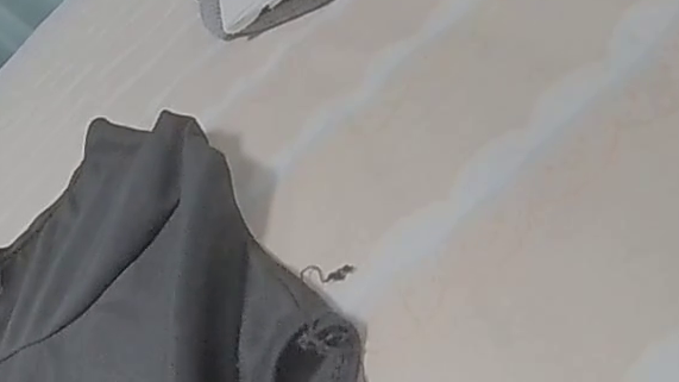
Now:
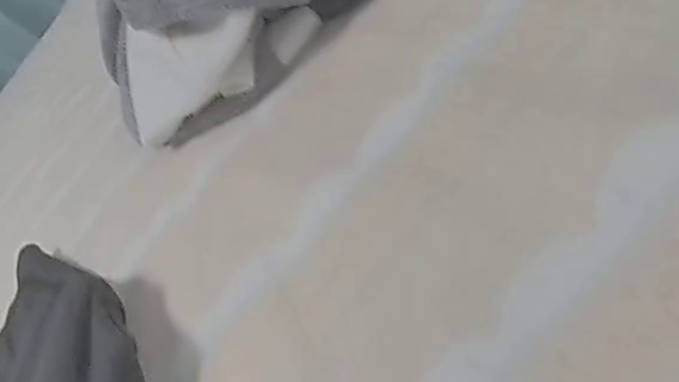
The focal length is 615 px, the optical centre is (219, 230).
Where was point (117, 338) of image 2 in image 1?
[208, 155]
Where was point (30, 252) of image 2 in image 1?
[99, 124]
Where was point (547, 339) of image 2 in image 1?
[568, 128]
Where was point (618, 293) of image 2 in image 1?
[622, 96]
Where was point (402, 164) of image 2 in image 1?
[459, 31]
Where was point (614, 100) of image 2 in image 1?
out of view
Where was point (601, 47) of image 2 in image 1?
out of view
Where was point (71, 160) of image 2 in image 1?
[137, 59]
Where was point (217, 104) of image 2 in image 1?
out of view
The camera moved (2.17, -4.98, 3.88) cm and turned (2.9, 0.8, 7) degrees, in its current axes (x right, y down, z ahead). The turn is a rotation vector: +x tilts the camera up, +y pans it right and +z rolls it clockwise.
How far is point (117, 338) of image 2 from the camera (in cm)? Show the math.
Match in image 1: (208, 155)
Lens distortion: small
Without the rotation = (208, 155) rotated by (-2.9, -0.8, -7) degrees = (192, 189)
Shift in y = 189 - 338 = -149 px
Pixels from centre = 189 - 230 = -41 px
Depth = (focal length * move down - pixels from centre * move ahead) / shift = (615 * (-4.98) - (-41) * 3.88) / (-149) = (-3062.7 - (-159.08)) / (-149) = -2903.62 / (-149) = 19.5 cm
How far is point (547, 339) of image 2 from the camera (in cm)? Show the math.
Match in image 1: (568, 128)
Lens distortion: too large to triangulate
Estimated depth ≈ 10.8 cm
